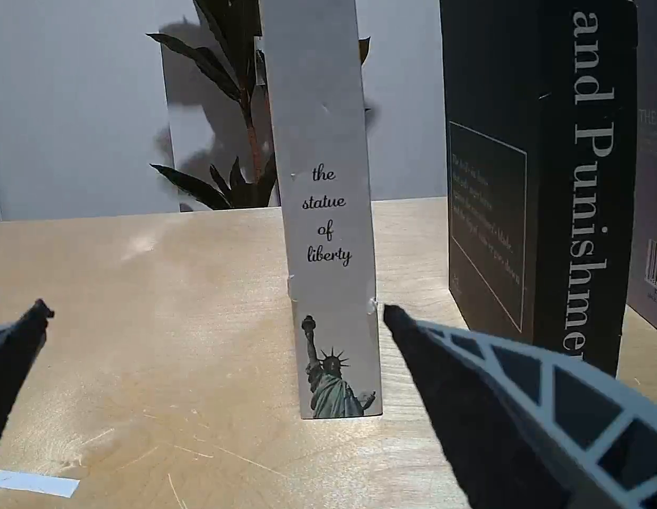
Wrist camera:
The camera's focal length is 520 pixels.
Prompt: The point at 427,111 is how far from the point at 655,115? [millimeters] Answer in JSON.
Response: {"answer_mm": 1424}

Prompt: Find out if the point at 427,111 is farther than 1000 millimeters from the camera
Answer in JSON.
Response: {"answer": true}

Prompt: Can you tell me which is farther away, the point at 62,90 or the point at 354,109? Answer in JSON.
Response: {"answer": "point at 62,90"}

Prompt: Estimate depth: the point at 306,195. [millimeters] Answer in JSON.
Response: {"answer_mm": 229}

Prompt: Need depth of the point at 655,115 from the camera. [millimeters] Answer in JSON.
Response: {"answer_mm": 299}

Prompt: Is the camera closer to the point at 68,481 than to the point at 384,11? Answer in JSON.
Response: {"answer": true}

